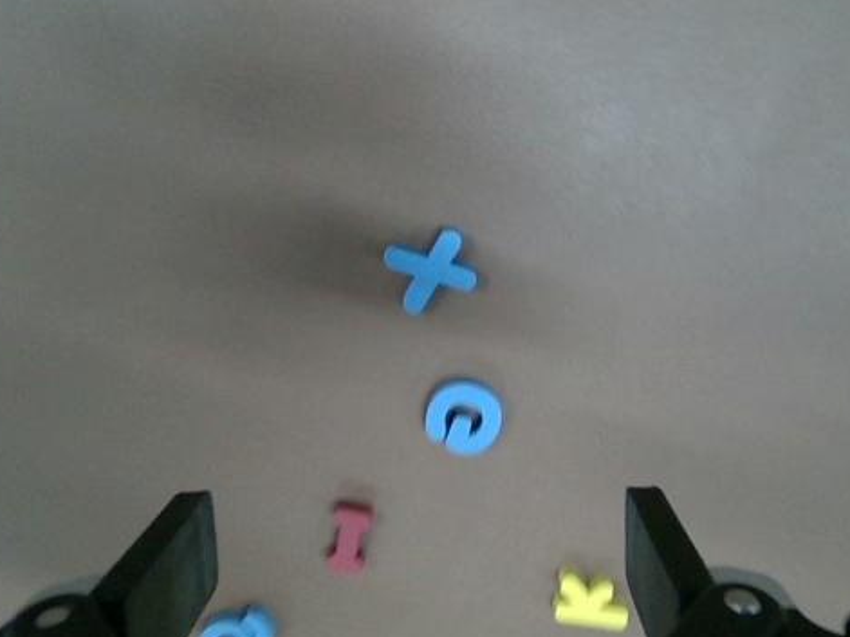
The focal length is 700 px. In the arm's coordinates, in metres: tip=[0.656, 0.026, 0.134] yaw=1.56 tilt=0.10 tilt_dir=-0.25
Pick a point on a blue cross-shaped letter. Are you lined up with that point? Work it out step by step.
Blue cross-shaped letter: at (434, 269)
Going straight down, the gripper lands at: (445, 324)
Gap right in the image ≈ -0.003 m
Gap up in the image ≈ 0.026 m
Image right, in the arm's axes = (cos(yaw), sin(yaw)) = (cos(1.56), sin(1.56)) = (0.011, 1.000)
Image up, in the arm's axes = (-sin(yaw), cos(yaw)) = (-1.000, 0.011)
Move = gap right * image right + gap up * image up = -0.003 * (0.011, 1.000) + 0.026 * (-1.000, 0.011) = (-0.026, -0.003) m
Target = tip + move = (0.656, 0.026) + (-0.026, -0.003) = (0.630, 0.023) m
Distance to move = sqrt((-0.026)^2 + (-0.003)^2) = 0.026 m
Lined up (within 0.02 m)? 0.026 >= 0.02, so no
